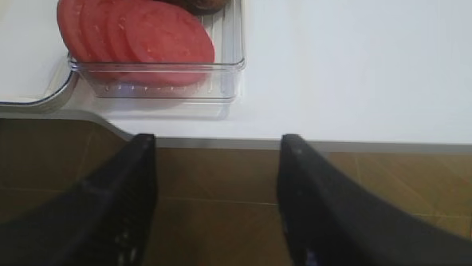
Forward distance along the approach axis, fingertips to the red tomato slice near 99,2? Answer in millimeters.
212
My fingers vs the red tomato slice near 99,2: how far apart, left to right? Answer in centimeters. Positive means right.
-9.5
